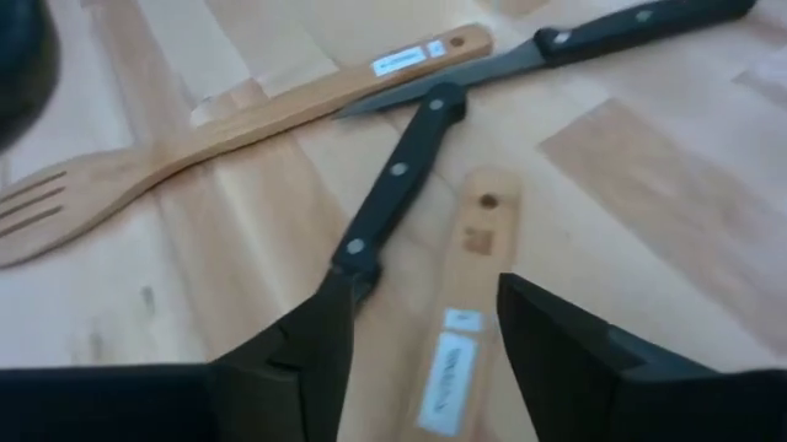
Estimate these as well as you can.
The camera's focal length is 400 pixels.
I'm trying to figure out which is farther from the gripper's fingertips, the black riveted knife handle at pixel (x=400, y=182) or the wooden utensil at pixel (x=75, y=192). Which is it?

wooden utensil

Which direction, right or left, would a robot push the black-handled knife at pixel (x=632, y=26) to get it to the wooden handle at pixel (x=321, y=97)?

left

If the robot picked up the black-handled knife at pixel (x=632, y=26) and carried it over to the wooden handle at pixel (x=321, y=97), would it move up or down in the image?

down

